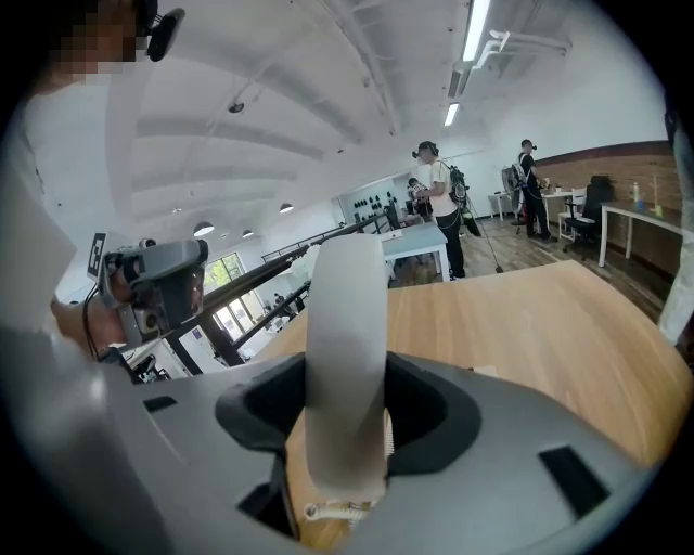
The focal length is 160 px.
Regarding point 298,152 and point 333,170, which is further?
point 333,170

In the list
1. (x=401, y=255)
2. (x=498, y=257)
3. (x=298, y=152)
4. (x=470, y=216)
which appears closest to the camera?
(x=401, y=255)

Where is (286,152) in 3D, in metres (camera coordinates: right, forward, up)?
(-1.753, 3.995, 3.577)

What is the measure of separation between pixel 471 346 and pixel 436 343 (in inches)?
3.11

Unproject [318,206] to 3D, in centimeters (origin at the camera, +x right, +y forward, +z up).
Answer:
(-120.9, 664.5, 288.8)

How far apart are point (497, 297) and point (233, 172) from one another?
573.9 centimetres

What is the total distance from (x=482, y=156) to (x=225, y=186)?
7808 millimetres

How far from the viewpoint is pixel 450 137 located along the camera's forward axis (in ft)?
11.708

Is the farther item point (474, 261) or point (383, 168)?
point (383, 168)

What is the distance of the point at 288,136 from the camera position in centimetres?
336.8

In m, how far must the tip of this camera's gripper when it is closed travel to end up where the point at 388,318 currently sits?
0.424

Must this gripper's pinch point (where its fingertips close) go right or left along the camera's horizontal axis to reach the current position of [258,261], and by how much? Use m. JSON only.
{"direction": "left", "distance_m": 4.208}

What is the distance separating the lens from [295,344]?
525mm

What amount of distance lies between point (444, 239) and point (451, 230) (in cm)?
80.8

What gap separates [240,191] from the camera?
4784 mm

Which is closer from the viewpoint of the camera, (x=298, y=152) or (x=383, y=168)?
(x=298, y=152)

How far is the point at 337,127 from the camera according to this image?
333.2 centimetres

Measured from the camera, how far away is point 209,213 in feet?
15.215

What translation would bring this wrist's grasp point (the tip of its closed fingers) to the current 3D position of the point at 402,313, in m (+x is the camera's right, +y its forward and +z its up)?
(0.184, 0.385, -0.073)

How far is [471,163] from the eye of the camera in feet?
11.890

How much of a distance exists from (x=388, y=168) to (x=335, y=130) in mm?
2290

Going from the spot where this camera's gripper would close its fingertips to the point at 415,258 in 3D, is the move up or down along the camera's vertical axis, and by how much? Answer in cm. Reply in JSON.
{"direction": "up", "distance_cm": 35.2}

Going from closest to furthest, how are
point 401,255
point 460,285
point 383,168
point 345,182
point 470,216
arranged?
point 460,285 → point 401,255 → point 470,216 → point 383,168 → point 345,182

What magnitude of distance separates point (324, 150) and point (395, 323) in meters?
6.364

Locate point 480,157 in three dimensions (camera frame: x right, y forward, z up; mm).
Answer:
(3977, 3392, 3445)

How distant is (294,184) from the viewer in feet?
21.114

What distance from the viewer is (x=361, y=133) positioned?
415.4cm
